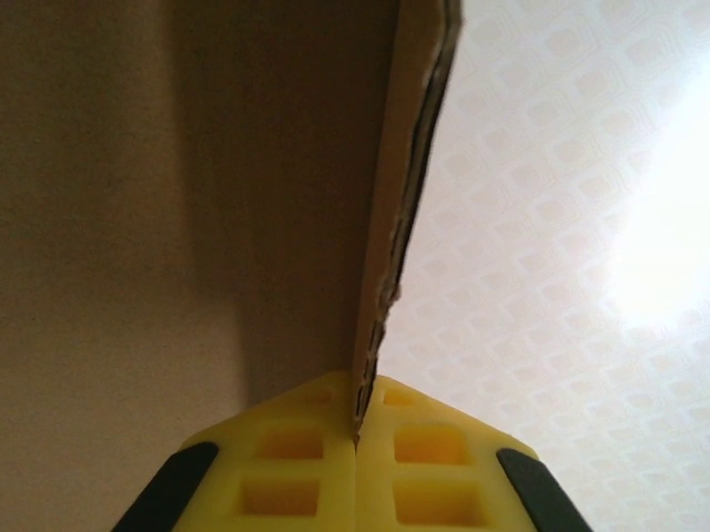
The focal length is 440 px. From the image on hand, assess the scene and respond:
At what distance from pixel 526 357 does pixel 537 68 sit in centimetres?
34.2

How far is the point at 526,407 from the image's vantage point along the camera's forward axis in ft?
1.94

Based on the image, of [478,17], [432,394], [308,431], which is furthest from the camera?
[432,394]

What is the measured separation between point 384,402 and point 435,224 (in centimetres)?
44.4

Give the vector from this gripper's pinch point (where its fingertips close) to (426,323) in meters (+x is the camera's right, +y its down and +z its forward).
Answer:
(0.094, 0.047, 0.471)

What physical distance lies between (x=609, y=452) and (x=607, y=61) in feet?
1.65

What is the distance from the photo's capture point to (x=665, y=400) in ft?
1.77

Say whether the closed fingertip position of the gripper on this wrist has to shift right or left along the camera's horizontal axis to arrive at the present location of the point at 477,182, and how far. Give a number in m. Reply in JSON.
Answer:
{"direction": "right", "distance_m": 0.135}

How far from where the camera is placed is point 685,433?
1.816 ft

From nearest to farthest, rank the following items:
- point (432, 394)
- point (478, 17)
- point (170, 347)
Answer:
point (170, 347), point (478, 17), point (432, 394)

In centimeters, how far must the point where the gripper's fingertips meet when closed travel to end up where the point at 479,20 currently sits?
42.6

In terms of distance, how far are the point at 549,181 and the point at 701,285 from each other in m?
0.20

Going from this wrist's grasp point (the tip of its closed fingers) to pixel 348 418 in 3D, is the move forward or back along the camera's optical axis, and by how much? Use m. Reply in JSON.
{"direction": "back", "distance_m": 0.023}

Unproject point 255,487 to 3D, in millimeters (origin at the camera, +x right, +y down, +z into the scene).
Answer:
(-13, 31, 59)

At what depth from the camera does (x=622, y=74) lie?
40.3 centimetres

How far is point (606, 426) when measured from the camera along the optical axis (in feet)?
1.89

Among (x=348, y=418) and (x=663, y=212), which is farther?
(x=663, y=212)

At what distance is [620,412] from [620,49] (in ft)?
1.44

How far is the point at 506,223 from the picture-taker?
486 millimetres

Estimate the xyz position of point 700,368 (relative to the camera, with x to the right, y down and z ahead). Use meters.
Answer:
(0.411, 0.124, 0.509)

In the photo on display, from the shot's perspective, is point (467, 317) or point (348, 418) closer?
point (348, 418)

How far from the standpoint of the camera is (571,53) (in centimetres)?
40.4

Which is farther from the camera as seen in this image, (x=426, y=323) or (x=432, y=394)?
(x=432, y=394)

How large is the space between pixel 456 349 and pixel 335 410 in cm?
52.5

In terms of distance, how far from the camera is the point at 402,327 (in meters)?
0.58

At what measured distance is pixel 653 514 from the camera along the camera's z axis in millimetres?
628

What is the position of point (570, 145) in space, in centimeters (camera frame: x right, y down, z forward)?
(22.0, -12.0, 43.8)
